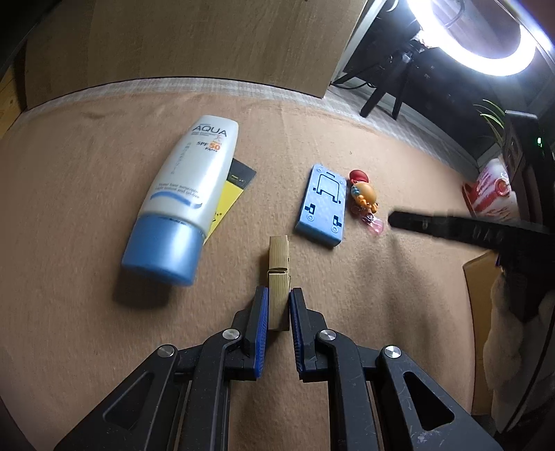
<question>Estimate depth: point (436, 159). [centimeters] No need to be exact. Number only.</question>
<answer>36</answer>
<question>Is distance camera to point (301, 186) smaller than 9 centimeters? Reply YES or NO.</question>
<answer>NO.</answer>
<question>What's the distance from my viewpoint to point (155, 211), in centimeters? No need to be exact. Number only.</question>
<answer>10</answer>
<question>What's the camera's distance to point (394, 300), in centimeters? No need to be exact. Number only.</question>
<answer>16</answer>
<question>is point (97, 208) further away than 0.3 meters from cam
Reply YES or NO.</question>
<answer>NO.</answer>
